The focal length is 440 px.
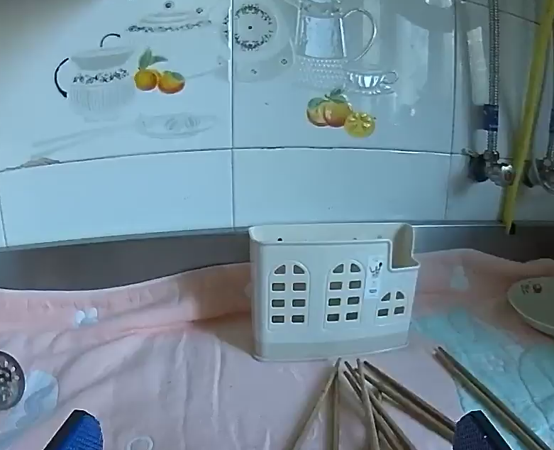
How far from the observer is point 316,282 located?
0.458 m

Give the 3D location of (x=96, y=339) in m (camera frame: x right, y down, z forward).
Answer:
(-0.227, 0.137, 0.498)

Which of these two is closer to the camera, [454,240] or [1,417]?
[1,417]

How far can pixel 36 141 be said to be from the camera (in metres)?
0.511

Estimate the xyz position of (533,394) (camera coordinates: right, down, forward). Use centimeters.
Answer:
(28.9, 17.8, 39.9)

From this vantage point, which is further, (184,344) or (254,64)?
(254,64)

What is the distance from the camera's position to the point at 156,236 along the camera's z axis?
0.564 m

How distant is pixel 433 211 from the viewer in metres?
0.653

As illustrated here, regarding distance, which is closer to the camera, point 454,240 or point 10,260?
point 10,260

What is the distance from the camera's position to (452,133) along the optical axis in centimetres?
62.4

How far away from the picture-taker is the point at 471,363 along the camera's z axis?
46.7 cm

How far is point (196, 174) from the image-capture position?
569mm

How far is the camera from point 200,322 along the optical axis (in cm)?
55.6

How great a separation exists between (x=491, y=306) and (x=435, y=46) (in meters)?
0.400

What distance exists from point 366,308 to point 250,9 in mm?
403

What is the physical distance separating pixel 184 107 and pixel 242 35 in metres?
0.121

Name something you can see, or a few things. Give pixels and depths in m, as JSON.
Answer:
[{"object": "white holder", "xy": [330, 295], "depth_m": 0.465}]

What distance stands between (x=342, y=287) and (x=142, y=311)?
10.19 inches
